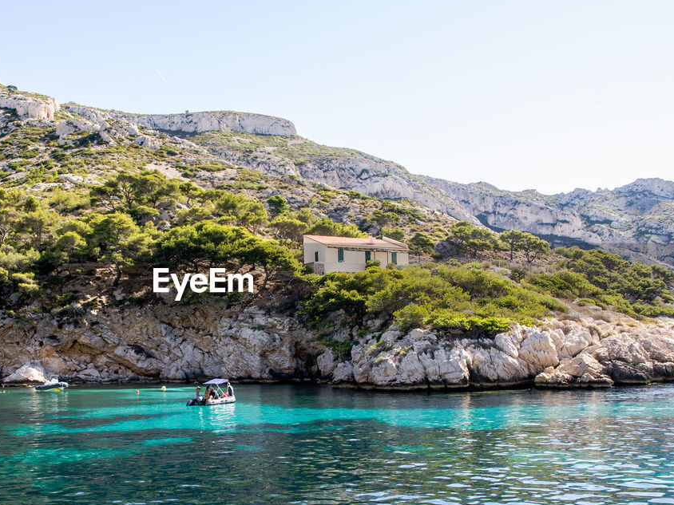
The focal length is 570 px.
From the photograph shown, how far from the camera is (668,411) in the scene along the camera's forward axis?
3028cm

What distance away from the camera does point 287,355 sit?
184ft

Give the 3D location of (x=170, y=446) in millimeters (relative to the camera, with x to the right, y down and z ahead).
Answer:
(-6476, 7559, 21148)

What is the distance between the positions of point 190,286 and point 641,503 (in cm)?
4974

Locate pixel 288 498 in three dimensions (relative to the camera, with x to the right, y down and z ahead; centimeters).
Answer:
(-120, 608, 1363)

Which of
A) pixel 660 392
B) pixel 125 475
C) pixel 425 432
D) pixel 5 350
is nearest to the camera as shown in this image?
pixel 125 475

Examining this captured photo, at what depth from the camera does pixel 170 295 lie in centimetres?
5945

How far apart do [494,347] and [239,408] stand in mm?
21195

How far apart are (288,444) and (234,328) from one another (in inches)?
1428

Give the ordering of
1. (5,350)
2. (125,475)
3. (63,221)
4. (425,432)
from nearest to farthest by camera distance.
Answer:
(125,475) → (425,432) → (5,350) → (63,221)

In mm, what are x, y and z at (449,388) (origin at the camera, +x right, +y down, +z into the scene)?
(8489, 10362, 43528)

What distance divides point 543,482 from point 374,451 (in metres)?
6.24

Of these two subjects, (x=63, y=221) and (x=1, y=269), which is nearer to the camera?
(x=1, y=269)

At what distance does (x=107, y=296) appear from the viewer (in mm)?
60247

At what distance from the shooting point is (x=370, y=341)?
48.9 m

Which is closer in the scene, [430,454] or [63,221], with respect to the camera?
[430,454]

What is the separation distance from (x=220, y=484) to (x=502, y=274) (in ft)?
181

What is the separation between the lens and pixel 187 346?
57.2m

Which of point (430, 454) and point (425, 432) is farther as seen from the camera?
point (425, 432)

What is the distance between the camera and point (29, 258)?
5850 cm

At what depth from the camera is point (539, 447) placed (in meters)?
20.5

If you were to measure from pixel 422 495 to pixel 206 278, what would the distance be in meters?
47.2

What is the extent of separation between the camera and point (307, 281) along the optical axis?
193ft
